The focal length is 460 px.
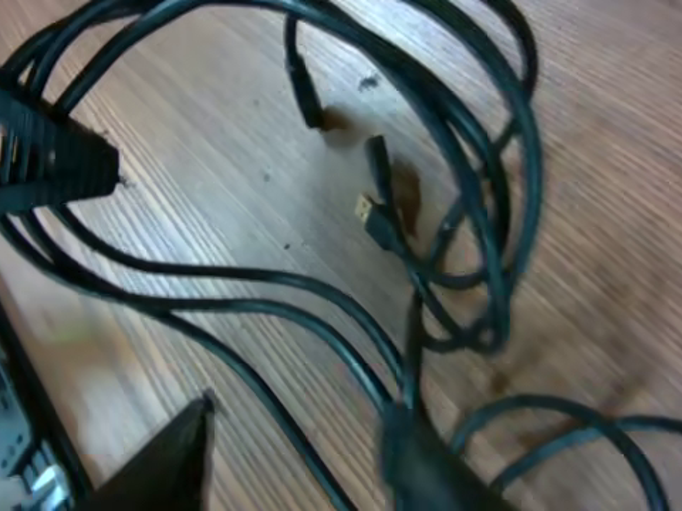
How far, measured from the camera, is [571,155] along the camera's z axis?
0.205 meters

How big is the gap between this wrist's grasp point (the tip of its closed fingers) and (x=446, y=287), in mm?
145

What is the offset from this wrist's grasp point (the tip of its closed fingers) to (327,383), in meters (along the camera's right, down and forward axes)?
(0.001, 0.036, 0.161)

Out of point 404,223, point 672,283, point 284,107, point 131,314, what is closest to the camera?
point 672,283

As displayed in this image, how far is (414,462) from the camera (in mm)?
76

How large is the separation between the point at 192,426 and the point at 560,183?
186 mm

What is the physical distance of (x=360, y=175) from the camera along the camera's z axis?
0.248m

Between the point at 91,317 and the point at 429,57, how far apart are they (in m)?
0.306

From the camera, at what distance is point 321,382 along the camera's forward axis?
0.843 feet

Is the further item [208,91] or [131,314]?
[131,314]

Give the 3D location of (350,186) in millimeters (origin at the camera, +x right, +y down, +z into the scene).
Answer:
(4, -37, 251)

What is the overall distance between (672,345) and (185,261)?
0.859 feet

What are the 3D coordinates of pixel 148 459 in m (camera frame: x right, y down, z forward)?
(-0.028, 0.030, 0.064)

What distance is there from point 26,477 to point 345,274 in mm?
320

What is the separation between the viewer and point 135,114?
1.079 feet

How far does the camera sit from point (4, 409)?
35.6 cm

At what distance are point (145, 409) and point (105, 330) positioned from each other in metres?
0.070

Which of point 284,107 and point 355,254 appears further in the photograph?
point 284,107

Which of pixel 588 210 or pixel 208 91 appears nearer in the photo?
pixel 588 210

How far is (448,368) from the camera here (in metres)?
0.227

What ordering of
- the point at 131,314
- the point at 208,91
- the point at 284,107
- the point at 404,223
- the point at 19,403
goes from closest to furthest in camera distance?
the point at 404,223 → the point at 284,107 → the point at 208,91 → the point at 131,314 → the point at 19,403

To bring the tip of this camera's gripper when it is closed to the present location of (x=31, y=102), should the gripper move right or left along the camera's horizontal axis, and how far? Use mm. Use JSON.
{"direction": "left", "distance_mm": 90}

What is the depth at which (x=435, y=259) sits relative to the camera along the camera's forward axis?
229mm

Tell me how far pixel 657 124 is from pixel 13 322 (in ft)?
1.611

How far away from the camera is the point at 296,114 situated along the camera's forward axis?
26.6 centimetres

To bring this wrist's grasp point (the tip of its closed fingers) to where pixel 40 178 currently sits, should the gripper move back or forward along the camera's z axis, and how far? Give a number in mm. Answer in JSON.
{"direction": "forward", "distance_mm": 50}

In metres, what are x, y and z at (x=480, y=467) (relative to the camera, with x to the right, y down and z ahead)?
(0.064, 0.099, 0.220)
